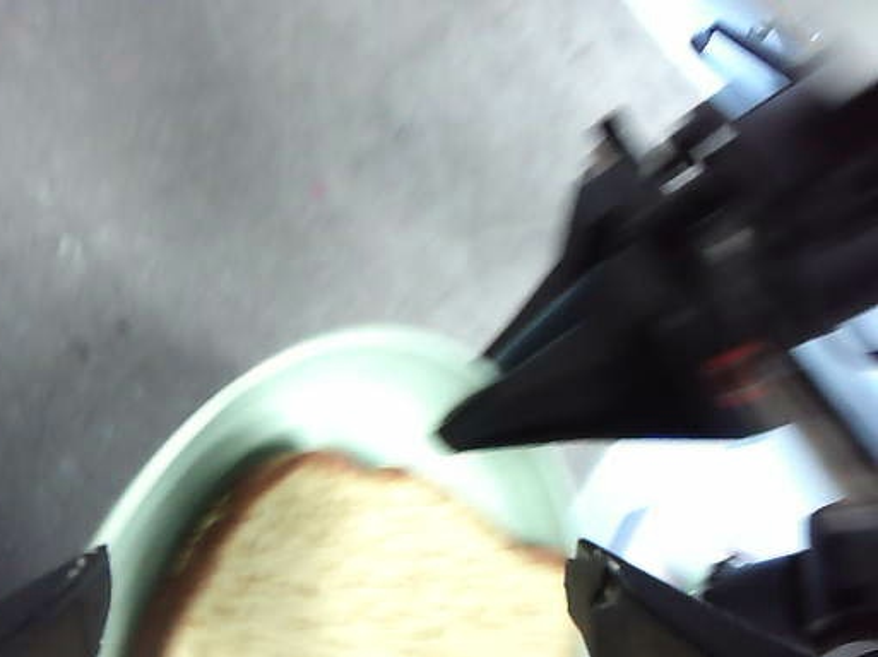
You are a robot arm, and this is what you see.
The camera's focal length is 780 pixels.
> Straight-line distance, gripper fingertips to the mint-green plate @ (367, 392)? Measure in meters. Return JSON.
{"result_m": 0.079}
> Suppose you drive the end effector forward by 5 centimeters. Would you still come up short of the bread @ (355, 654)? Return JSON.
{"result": false}
